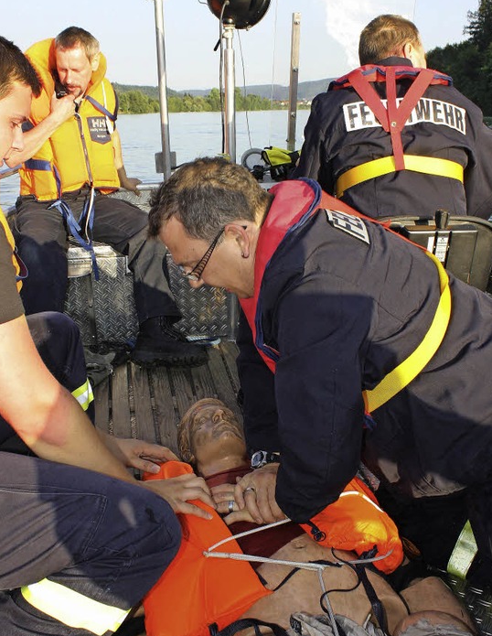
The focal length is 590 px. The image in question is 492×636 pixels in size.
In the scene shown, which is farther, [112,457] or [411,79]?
[411,79]

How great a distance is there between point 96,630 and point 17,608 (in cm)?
24

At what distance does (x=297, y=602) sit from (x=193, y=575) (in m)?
0.33

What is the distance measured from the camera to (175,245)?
1919mm

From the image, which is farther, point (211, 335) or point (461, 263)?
point (211, 335)

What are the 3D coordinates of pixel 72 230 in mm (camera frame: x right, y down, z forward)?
(-1238, -627, 4147)

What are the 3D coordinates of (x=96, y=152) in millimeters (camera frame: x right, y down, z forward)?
(-1158, -1282, 4492)

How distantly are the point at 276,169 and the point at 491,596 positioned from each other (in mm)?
4164

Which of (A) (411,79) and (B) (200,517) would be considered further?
(A) (411,79)

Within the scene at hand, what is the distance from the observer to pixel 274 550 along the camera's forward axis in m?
1.97

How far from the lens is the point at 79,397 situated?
258cm

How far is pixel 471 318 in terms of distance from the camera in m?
1.86

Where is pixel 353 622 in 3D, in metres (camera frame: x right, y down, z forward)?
(0.31, 0.87, 1.69)

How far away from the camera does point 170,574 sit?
74.6 inches

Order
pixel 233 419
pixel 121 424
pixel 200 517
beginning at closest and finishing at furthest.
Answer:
pixel 200 517 < pixel 233 419 < pixel 121 424

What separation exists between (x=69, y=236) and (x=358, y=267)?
3079 mm

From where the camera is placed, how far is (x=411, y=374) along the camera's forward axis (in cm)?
177

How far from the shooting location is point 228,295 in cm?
434

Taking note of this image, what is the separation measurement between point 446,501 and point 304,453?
2.82 feet

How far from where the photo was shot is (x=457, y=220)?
9.48 ft

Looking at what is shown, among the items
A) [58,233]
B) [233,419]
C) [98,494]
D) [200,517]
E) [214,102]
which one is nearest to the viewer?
[98,494]

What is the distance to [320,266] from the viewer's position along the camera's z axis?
1.65 metres

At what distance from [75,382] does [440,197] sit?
2.17 meters
